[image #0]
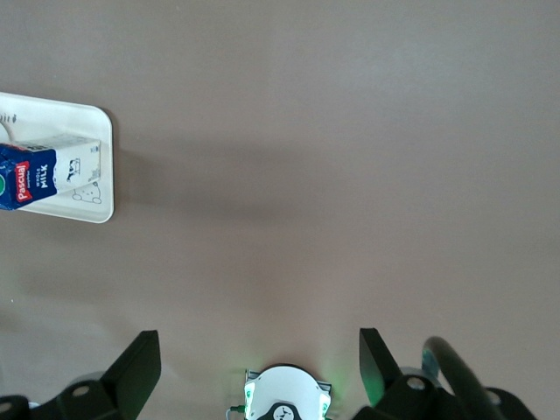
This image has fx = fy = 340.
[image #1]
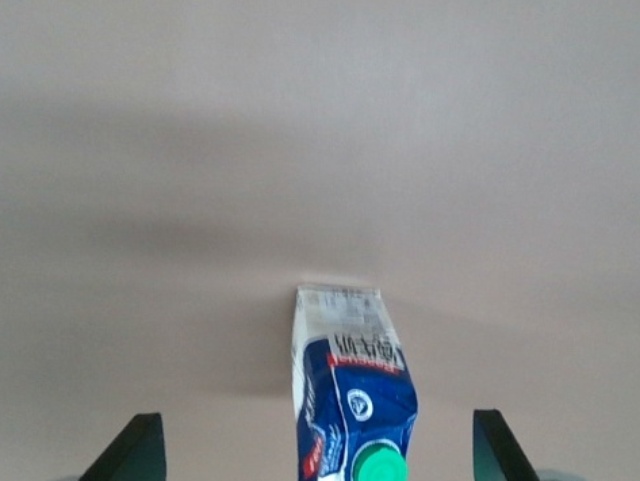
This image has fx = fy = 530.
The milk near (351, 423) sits 12 inches from the camera.
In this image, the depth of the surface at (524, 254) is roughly 19 inches.
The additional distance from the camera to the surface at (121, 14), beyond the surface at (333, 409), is 4 inches.
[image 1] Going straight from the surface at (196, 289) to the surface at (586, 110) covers 15 inches.
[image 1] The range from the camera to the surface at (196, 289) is 19 inches.
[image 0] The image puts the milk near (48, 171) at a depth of 20 inches.
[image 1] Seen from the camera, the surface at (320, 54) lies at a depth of 17 inches.
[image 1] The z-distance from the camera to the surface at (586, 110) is 18 inches.
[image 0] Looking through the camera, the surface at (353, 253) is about 24 inches away.
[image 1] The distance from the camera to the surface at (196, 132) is 17 inches.
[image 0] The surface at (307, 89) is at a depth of 21 inches.
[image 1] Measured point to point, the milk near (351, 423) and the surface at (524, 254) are 10 inches apart.
